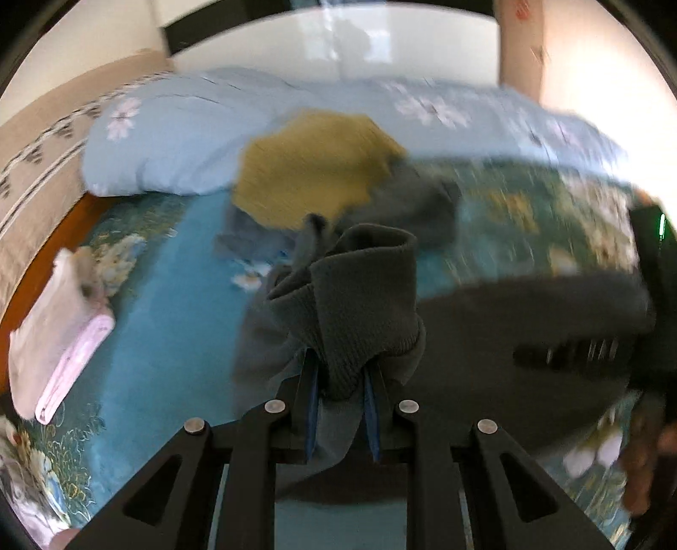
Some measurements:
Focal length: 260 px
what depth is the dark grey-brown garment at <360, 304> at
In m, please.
Roughly 0.101 m
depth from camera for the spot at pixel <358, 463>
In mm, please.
Roughly 179 mm
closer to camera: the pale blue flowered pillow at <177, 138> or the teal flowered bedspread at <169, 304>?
The teal flowered bedspread
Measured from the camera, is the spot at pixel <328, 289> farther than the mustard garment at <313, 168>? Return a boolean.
False
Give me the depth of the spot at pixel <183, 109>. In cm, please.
Roughly 52.6 cm
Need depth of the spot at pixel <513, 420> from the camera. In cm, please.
Roughly 17.0 cm
